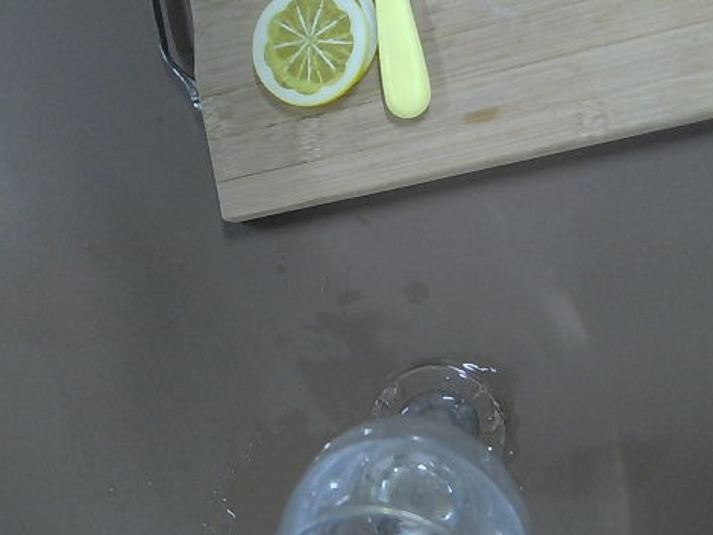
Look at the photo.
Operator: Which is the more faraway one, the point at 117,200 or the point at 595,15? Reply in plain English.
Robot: Checking the point at 117,200 against the point at 595,15, the farther from the camera turns out to be the point at 117,200.
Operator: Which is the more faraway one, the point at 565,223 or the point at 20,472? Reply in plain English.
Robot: Checking the point at 565,223 against the point at 20,472, the farther from the camera turns out to be the point at 20,472.
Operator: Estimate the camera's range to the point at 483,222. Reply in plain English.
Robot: The camera is separated from the point at 483,222 by 353 mm.
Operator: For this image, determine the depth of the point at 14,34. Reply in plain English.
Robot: By my estimate, the point at 14,34 is 400 mm from the camera.
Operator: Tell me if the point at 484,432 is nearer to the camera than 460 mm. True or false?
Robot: true
